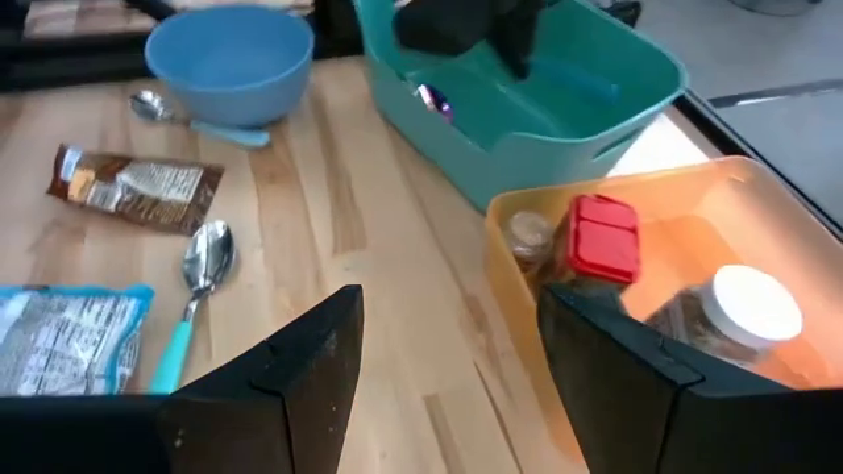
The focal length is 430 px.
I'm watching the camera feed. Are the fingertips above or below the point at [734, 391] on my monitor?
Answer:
above
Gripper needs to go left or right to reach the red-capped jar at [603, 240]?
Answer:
right
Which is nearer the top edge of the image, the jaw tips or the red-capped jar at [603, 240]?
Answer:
the red-capped jar at [603, 240]
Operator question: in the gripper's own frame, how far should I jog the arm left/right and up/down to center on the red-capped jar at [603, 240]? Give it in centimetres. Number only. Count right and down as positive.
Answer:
11.0, 4.7
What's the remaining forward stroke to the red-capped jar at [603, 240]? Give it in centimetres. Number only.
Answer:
16.5
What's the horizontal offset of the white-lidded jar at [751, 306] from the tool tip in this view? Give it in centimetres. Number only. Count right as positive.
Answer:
16.8
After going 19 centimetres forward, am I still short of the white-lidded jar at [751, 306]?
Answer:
nope
